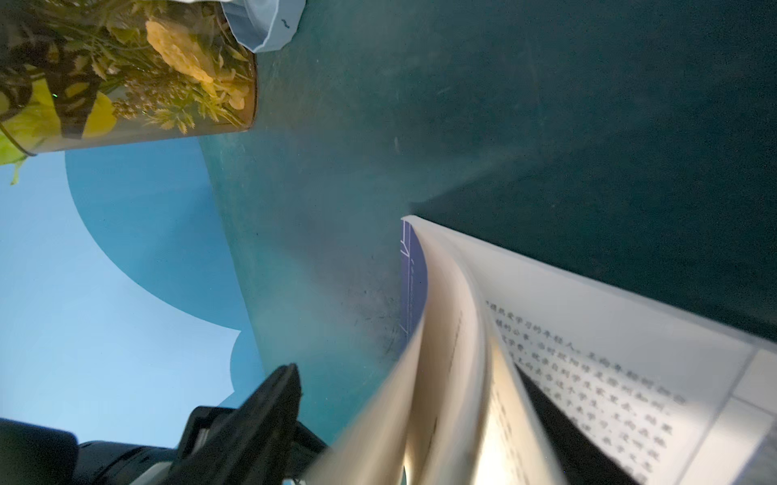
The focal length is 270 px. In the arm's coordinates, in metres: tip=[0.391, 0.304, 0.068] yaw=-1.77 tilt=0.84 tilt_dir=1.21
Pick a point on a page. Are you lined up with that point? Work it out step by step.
Page: pixel (640, 367)
Going straight down, the gripper lands at: (486, 319)
Offset right in the image ~ 0.053 m
Offset up in the image ~ 0.015 m (as if seen from straight overhead; perspective puts the point's pixel below the landing spot)
Image right, in the arm's axes = (cos(yaw), sin(yaw)) = (cos(-1.77), sin(-1.77)) = (-0.198, -0.980)
Image up, in the arm's axes = (-sin(yaw), cos(yaw)) = (0.980, -0.198)
Move = offset right * image right + offset up * image up = 0.053 * (-0.198, -0.980) + 0.015 * (0.980, -0.198) = (0.004, -0.055) m
New position = tip + move = (0.391, 0.304) + (0.004, -0.055) = (0.395, 0.249) m
Distance to move = sqrt(0.004**2 + (-0.055)**2) = 0.055 m
Lined up (within 0.02 m)? 0.055 >= 0.02, so no
